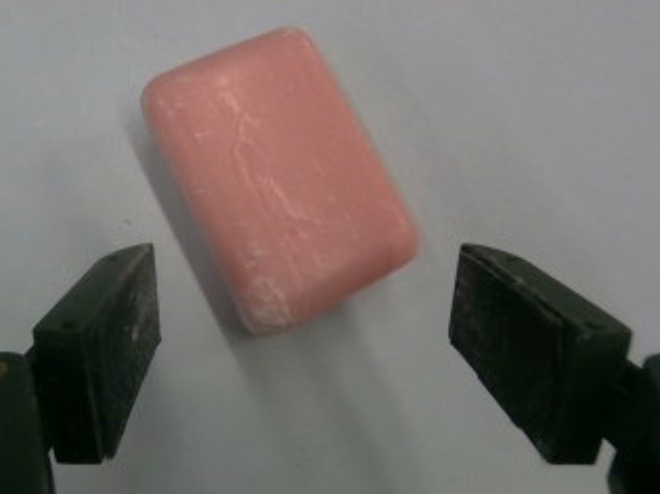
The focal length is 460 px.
What would a ruler say the soap is, lengthwise? (in mm)
Answer:
73
Measured side to side, is the soap larger than 27 mm? True or false?
Answer:
True.
